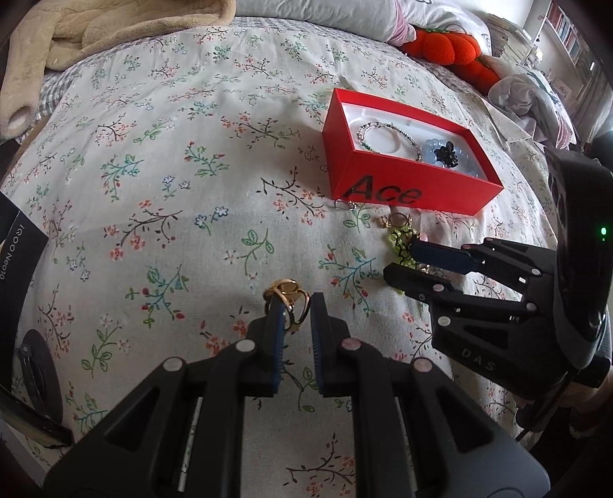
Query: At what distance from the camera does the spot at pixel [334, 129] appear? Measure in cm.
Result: 18.2 cm
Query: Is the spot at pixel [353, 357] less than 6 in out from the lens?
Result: yes
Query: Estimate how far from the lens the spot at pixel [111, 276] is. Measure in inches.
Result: 4.7 in
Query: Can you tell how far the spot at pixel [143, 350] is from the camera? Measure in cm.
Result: 10.5 cm
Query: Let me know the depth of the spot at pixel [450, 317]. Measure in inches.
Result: 3.7 in
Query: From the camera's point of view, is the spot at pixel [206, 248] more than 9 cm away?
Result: yes
